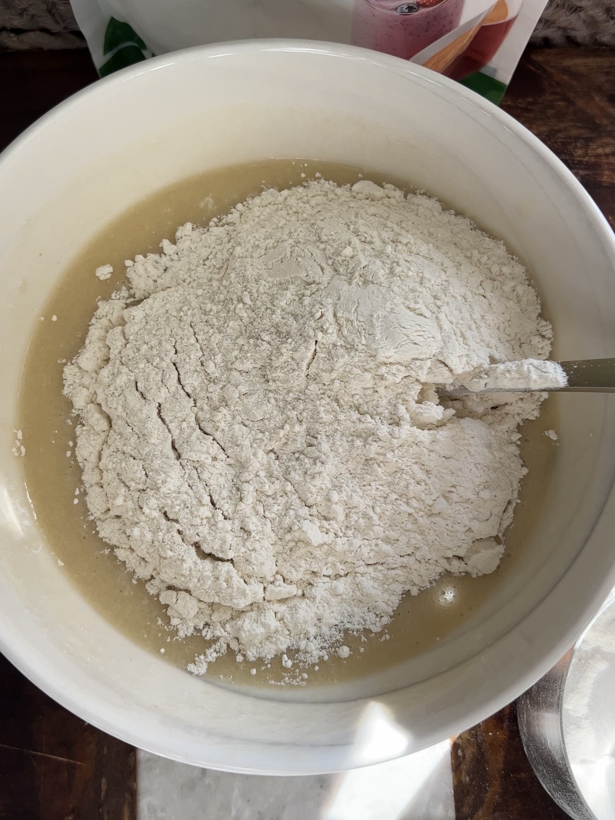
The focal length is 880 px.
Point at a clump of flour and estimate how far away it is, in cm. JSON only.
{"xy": [304, 413], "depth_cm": 31.2}
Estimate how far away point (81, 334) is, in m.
0.345
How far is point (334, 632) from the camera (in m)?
0.319
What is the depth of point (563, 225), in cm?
31.6
